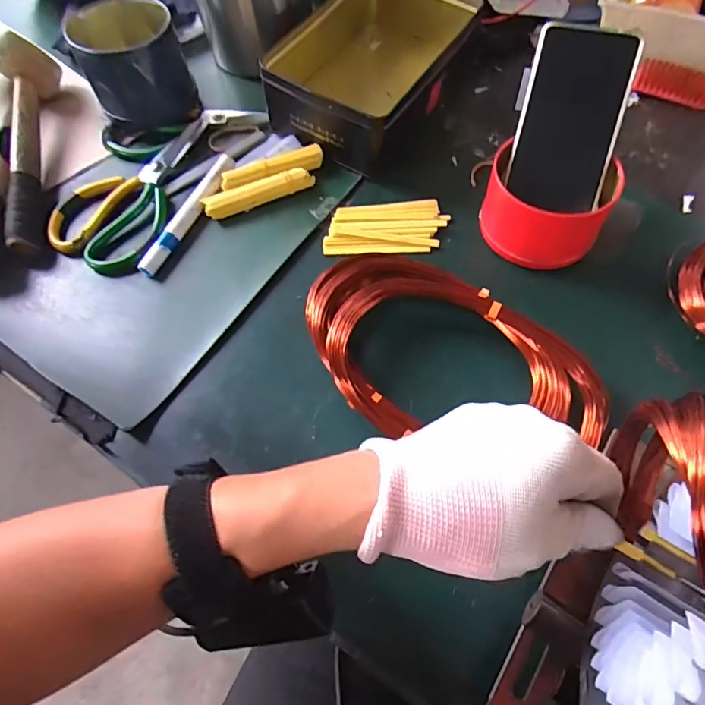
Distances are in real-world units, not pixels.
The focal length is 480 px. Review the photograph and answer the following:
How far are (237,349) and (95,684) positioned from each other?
920 mm

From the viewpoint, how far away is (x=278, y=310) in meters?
0.415

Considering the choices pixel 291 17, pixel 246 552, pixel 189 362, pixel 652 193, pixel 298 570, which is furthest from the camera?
pixel 291 17

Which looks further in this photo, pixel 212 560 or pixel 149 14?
pixel 149 14

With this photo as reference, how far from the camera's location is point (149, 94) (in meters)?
0.497

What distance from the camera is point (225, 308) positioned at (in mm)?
422

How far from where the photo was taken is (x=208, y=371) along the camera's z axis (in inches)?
15.64

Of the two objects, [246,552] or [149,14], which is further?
[149,14]

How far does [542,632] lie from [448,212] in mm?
351

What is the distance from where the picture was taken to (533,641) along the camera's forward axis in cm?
27.3

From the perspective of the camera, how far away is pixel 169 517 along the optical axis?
0.715 ft

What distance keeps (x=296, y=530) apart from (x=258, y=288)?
266mm

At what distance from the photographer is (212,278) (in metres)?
0.442

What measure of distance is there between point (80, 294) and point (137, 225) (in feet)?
0.282

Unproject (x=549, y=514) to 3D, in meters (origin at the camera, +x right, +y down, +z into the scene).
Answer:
(0.089, 0.073, 0.212)

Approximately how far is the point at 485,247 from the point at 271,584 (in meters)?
0.331

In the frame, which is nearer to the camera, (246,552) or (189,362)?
(246,552)

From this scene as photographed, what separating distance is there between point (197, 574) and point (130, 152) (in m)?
0.475

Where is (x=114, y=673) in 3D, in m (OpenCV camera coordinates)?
(-0.459, 0.620, 0.943)

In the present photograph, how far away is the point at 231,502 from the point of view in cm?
21.9

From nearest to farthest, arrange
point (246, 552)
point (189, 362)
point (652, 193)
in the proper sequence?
1. point (246, 552)
2. point (189, 362)
3. point (652, 193)

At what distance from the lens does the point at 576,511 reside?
230 mm

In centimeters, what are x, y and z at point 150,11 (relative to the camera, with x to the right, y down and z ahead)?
(-20.3, -34.4, 49.9)
